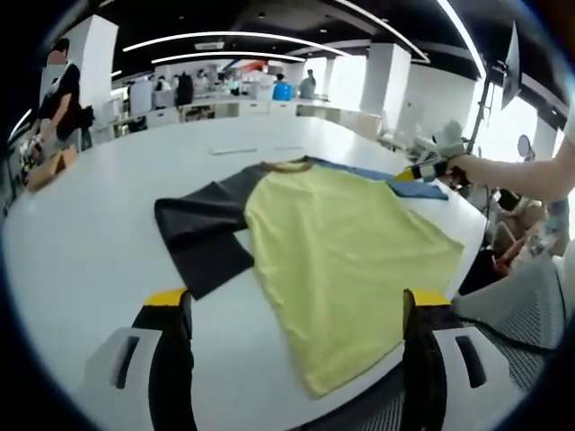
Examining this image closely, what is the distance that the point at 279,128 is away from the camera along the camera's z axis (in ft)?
2.56

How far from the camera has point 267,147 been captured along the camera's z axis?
56.1 centimetres

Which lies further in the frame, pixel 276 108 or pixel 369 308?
pixel 276 108

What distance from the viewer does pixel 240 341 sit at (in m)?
0.15

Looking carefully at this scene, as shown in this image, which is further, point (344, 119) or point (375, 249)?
point (344, 119)

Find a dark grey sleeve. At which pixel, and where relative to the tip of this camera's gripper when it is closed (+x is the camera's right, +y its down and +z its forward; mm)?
(202, 233), offset (-128, -20, 121)

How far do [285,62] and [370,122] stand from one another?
419.8cm

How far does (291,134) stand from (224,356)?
2.416ft

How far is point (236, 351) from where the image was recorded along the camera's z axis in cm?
13.7

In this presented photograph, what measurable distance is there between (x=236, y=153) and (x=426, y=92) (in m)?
4.68

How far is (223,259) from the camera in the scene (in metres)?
0.22

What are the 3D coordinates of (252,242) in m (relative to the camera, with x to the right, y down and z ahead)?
(-0.059, 0.042, 0.254)

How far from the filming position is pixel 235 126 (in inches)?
30.36

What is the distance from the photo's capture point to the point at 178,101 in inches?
64.73

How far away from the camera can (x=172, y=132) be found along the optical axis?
68.9 cm

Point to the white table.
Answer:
(90, 242)

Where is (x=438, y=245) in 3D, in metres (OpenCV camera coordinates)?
(0.270, 0.063, 0.282)

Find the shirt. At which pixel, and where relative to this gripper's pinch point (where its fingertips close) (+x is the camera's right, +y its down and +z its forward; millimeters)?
(341,242), offset (70, -6, 146)

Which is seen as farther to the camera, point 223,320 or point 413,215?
point 413,215

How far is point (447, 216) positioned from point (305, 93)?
3.69m
